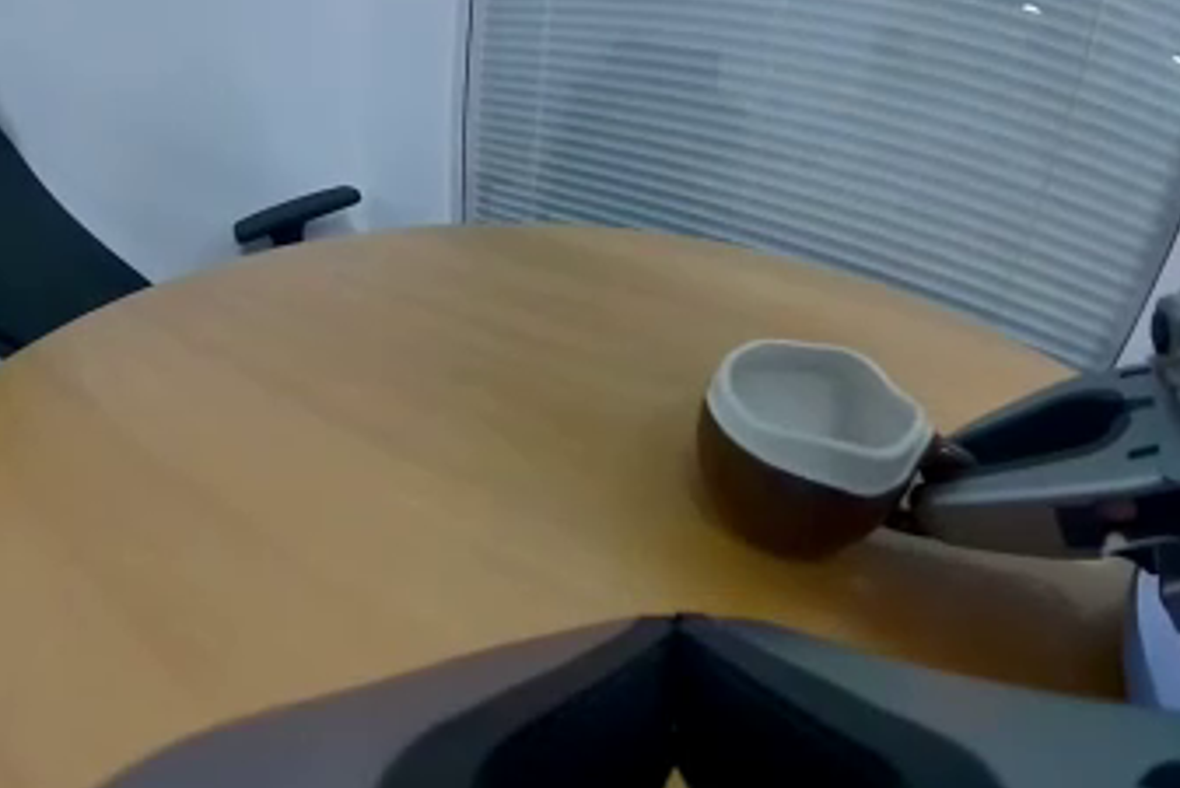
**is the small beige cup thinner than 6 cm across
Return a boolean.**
false

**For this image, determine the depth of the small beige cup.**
19.0 cm

